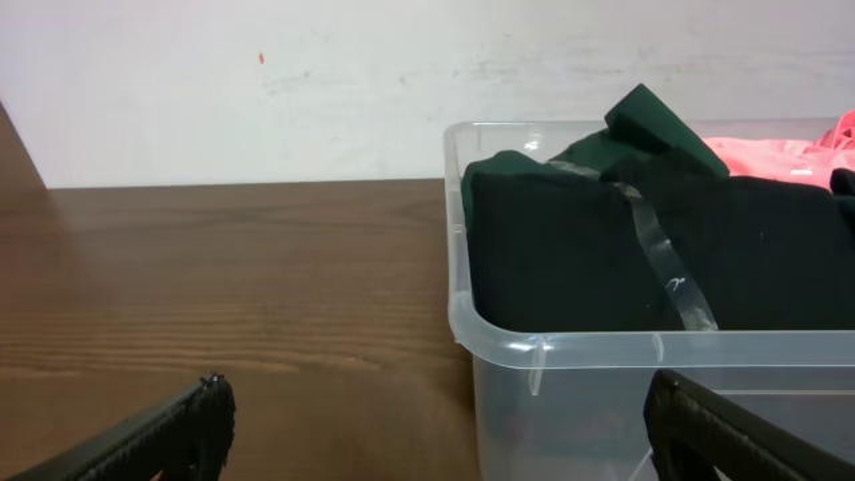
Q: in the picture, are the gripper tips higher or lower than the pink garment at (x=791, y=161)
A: lower
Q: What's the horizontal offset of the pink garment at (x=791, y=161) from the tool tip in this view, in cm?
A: right by 27.2 cm
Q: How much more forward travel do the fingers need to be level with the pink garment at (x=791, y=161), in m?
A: 0.248 m
